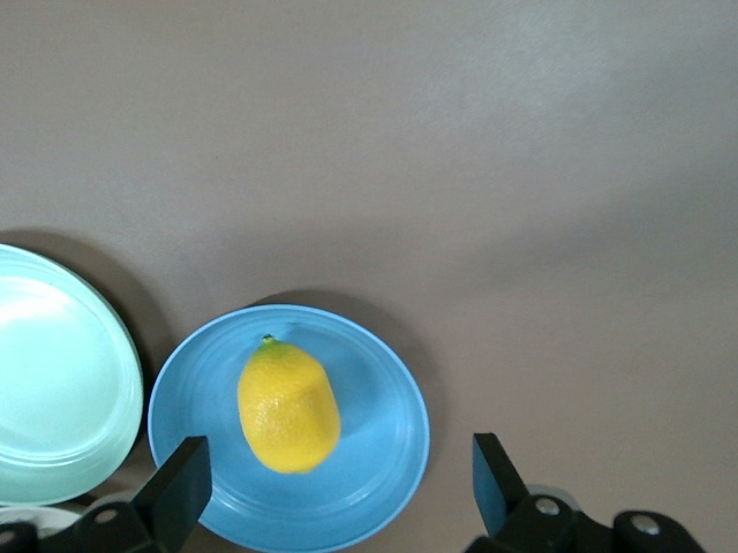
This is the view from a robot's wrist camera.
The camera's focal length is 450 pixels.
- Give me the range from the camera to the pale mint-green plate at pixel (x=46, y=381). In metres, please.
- 0.32m
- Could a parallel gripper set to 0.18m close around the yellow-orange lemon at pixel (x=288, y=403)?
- yes
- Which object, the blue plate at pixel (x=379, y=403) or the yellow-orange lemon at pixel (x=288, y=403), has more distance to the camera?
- the blue plate
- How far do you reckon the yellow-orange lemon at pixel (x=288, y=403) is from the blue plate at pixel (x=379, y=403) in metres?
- 0.08m
